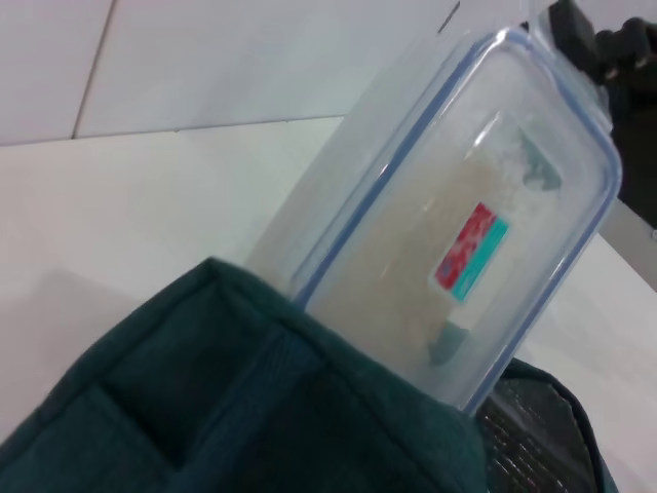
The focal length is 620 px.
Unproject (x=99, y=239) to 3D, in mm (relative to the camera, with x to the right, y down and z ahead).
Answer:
(-150, -7, 422)

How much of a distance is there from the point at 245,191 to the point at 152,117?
0.310ft

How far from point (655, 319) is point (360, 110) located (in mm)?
430

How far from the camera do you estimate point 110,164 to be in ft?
1.545

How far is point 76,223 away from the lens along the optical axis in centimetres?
42.2

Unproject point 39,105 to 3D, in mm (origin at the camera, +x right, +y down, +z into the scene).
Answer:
(-189, -97, 422)

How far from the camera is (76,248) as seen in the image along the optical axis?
409mm

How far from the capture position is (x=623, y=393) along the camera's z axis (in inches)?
24.24

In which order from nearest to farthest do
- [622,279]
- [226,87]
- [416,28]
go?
[226,87] → [416,28] → [622,279]

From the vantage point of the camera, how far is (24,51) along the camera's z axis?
382 mm

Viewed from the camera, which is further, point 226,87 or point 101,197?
point 226,87

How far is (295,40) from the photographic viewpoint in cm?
53.0

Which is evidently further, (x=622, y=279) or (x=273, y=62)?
(x=622, y=279)

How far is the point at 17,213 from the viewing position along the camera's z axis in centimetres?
40.4

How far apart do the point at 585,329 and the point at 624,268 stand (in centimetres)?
18.6

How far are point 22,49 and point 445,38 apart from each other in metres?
0.447

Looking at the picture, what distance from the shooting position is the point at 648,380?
65.3 cm

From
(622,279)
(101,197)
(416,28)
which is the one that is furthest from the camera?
(622,279)

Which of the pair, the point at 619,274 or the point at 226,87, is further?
the point at 619,274

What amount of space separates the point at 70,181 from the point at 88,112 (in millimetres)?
54

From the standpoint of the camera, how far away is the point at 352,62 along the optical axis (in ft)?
2.005

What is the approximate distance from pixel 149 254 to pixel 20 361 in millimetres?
117

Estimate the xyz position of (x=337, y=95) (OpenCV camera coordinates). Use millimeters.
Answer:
(16, -160, 645)
